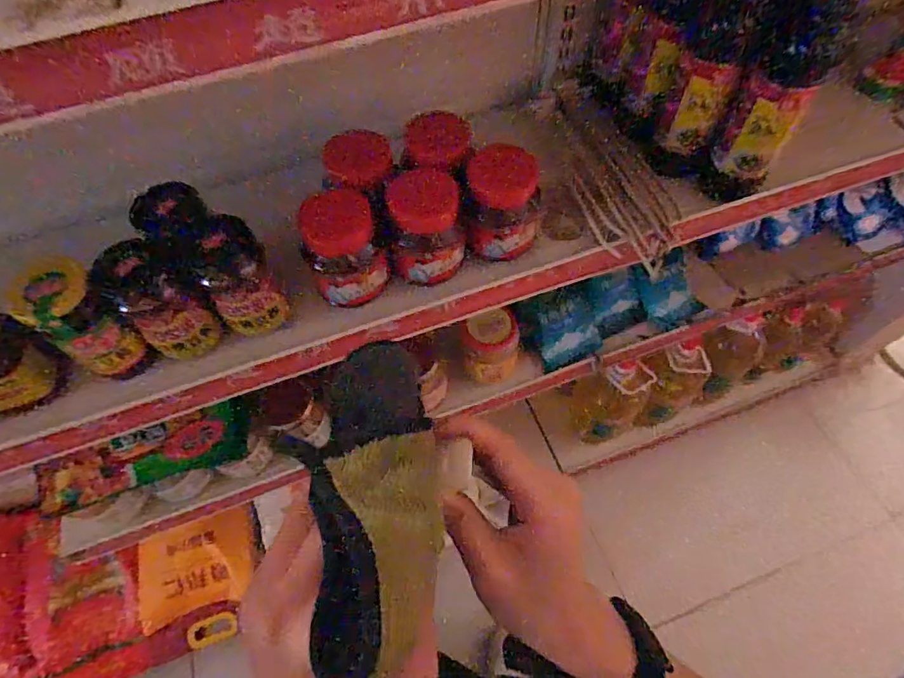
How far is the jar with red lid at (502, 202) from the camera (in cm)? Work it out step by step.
Endpoints: (502, 142), (502, 261)
Actual size ≈ 12.7 cm
Size in pixels = 261 - 142 = 119 px
Focal length ≈ 500 px
Distance = focal length · actual size / size in pixels = 500 · 12.7 / 119 = 53.4 cm
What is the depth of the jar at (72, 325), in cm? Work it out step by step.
Endpoints: (22, 271), (150, 364)
Actual size ≈ 14.9 cm
Size in pixels = √((150 - 22)² + (364 - 271)²) = 158 px
Distance = focal length · actual size / size in pixels = 500 · 14.9 / 158 = 47.2 cm
